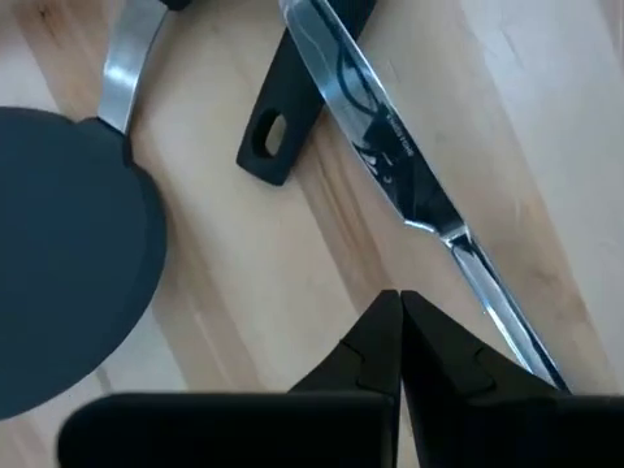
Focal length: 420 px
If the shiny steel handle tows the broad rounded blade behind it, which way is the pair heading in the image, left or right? right
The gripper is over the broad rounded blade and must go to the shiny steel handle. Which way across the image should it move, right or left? right
